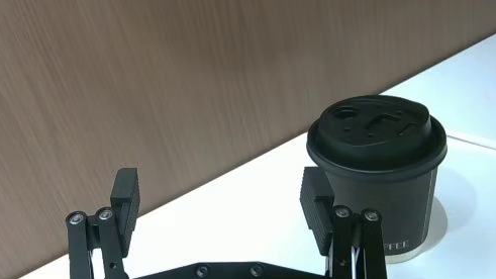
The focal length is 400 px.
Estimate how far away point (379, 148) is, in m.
0.247
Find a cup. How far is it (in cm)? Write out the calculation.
Pixel: (379, 147)
Opposite edges: (332, 106), (431, 207)
Span in pixels = √((431 - 332)² + (207 - 106)²) = 141 px
Actual span ≈ 9.5 cm
Distance = focal length × actual span / span in pixels = 400 × 9.5 / 141 = 27.0 cm
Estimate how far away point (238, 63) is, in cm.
41.9
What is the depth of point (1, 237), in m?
0.366
